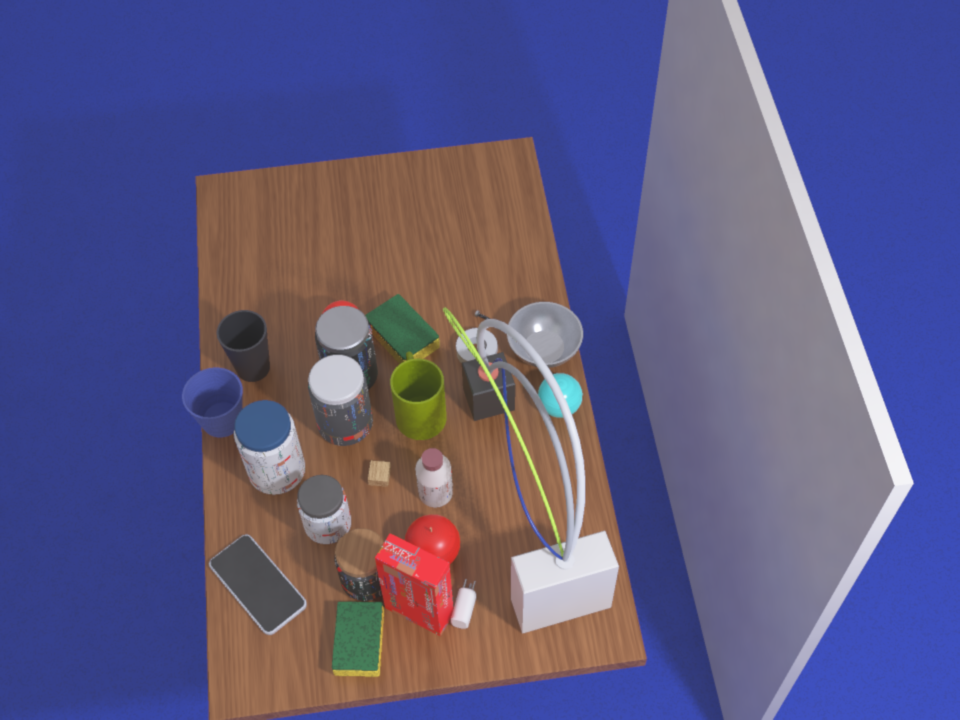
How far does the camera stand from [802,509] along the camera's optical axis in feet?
5.443

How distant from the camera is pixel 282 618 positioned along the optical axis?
174.6cm

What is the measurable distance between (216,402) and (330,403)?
238 mm

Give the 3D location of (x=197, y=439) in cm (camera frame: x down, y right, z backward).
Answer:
(16.5, -58.7, -262.2)

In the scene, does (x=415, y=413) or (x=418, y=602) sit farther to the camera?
(x=415, y=413)

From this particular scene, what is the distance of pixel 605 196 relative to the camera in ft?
9.702

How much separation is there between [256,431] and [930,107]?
207.5cm

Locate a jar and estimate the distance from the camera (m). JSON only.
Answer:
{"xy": [269, 447], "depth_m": 1.744}

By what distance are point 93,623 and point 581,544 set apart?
1.183 m

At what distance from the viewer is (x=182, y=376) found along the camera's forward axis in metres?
2.706

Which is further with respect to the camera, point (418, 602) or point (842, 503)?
point (418, 602)

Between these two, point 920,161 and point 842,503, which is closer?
point 842,503

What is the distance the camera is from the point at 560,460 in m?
1.562

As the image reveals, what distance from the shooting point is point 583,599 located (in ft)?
5.566

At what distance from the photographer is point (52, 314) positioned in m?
2.800

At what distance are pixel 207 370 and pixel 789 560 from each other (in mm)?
886

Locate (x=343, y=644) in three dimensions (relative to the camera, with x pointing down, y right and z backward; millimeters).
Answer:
(384, -184, -1703)

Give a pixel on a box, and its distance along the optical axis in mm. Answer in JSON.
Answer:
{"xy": [415, 584], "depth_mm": 1618}

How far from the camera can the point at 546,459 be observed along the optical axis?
6.179 feet
